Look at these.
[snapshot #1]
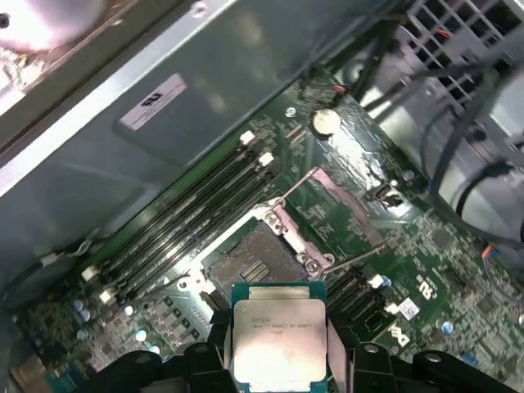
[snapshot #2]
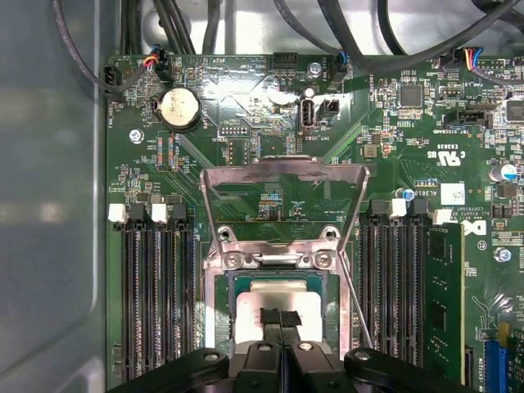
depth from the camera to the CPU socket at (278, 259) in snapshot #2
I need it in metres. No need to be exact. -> The camera's distance to the CPU socket at (278, 259) in snapshot #2 comes out to 0.16 meters.
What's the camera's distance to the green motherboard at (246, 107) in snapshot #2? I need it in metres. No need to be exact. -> The z-distance from the camera to the green motherboard at (246, 107) in snapshot #2 is 0.17 meters.
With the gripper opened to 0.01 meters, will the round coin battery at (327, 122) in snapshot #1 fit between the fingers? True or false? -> false
